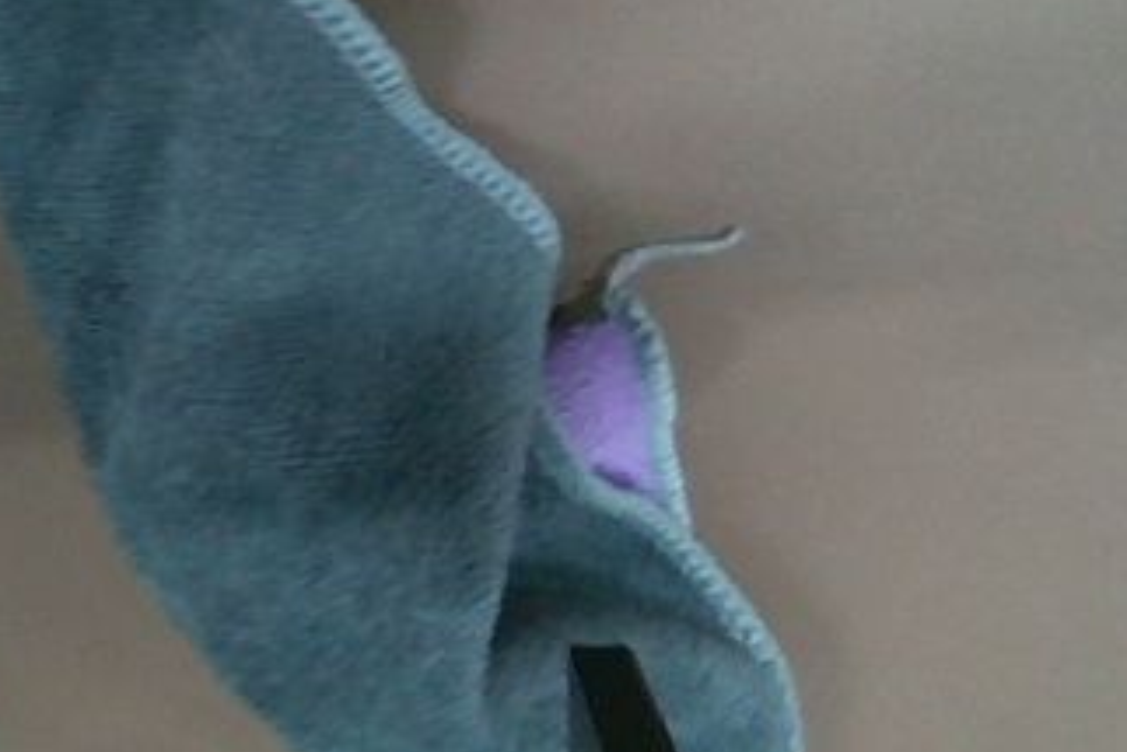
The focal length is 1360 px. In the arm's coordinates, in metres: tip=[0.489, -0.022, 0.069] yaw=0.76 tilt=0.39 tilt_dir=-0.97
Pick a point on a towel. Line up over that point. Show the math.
Towel: at (386, 491)
Going straight down, the gripper lands at: (316, 423)
Error right in the picture: about 0.012 m
Error up in the picture: about -0.011 m
Picture right, in the arm's axes = (cos(yaw), sin(yaw)) = (cos(0.76), sin(0.76)) = (0.725, 0.689)
Picture up, in the arm's axes = (-sin(yaw), cos(yaw)) = (-0.689, 0.725)
Move = error right * picture right + error up * picture up = 0.012 * (0.725, 0.689) + (-0.011) * (-0.689, 0.725) = (0.016, 0.000) m
Target = tip + move = (0.489, -0.022) + (0.016, 0.000) = (0.505, -0.022) m
Distance to move = sqrt(0.016^2 + 0.000^2) = 0.016 m
Lined up before moving (within 0.02 m)? 0.016 < 0.02, so yes
